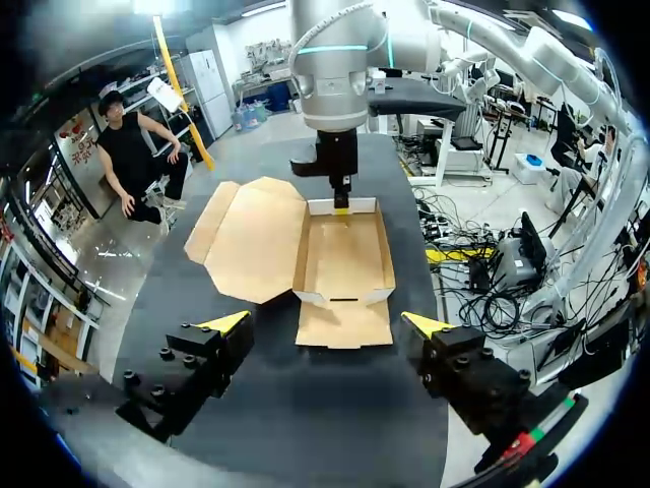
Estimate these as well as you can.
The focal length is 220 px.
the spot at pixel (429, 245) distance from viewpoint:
121.1cm
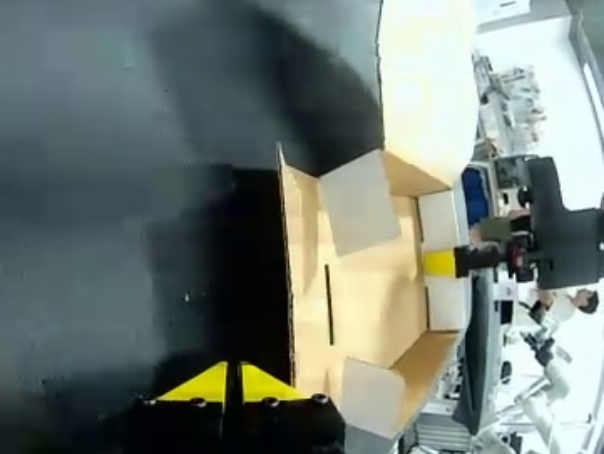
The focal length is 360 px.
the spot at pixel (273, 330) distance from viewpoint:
14.7cm
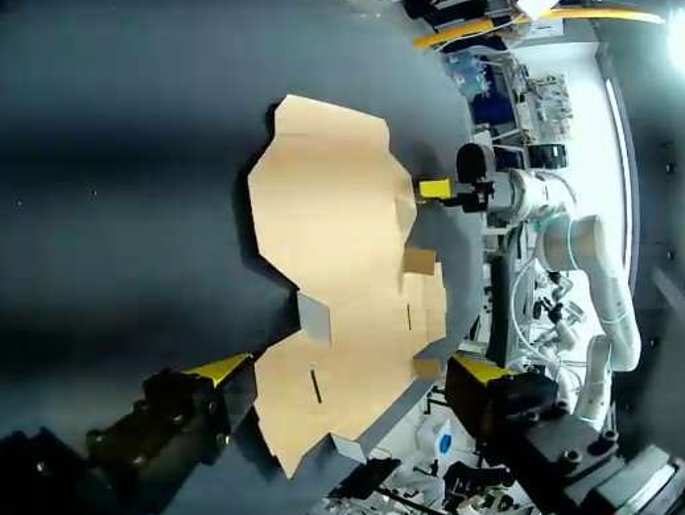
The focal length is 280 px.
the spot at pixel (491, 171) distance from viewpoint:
37.8cm
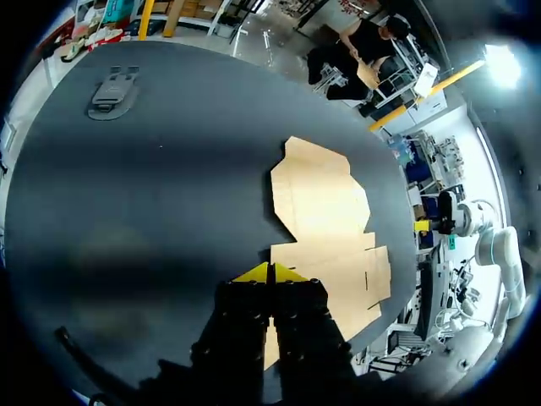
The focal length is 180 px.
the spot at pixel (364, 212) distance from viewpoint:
37.2cm
